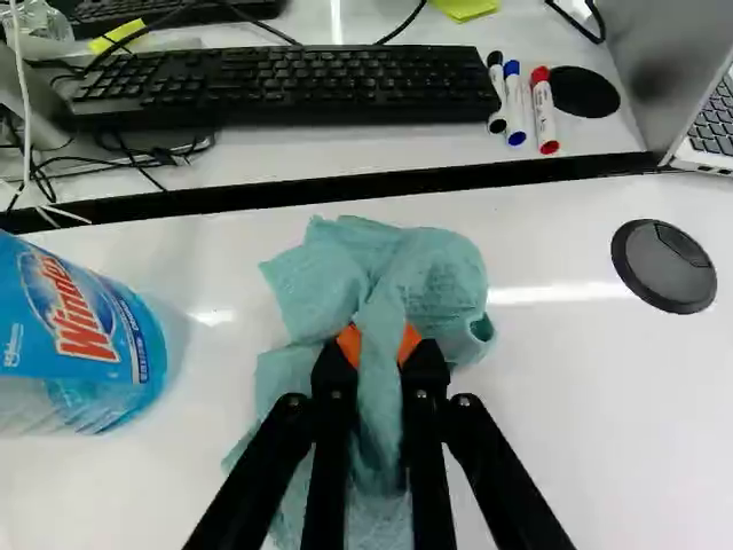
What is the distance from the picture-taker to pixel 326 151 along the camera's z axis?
0.279m

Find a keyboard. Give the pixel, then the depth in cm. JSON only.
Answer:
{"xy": [292, 87], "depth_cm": 26.8}

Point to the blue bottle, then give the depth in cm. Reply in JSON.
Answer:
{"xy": [79, 343], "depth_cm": 14.2}

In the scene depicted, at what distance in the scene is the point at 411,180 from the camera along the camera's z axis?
0.269 m

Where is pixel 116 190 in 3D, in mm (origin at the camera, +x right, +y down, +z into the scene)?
(-254, -93, 263)

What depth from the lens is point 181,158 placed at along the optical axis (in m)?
0.271

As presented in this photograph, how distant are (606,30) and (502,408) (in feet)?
1.618

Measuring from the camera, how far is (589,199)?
257 millimetres

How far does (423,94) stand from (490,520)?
1.042 feet

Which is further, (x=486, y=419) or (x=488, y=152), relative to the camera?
(x=488, y=152)

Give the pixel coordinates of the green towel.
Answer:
(440, 276)

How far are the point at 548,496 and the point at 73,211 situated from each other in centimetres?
46.0

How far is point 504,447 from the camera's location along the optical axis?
104mm

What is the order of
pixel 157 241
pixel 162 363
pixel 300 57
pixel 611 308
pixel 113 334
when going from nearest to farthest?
pixel 113 334, pixel 162 363, pixel 611 308, pixel 157 241, pixel 300 57

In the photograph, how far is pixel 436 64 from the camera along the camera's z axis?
294 mm

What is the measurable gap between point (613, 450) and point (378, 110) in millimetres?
333

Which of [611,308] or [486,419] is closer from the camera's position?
[486,419]

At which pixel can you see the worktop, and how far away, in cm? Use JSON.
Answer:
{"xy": [596, 424], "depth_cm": 18.6}

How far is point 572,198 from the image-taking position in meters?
0.258

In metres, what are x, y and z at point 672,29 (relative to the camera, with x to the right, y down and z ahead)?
(0.259, -0.225, 0.220)

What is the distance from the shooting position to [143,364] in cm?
17.9
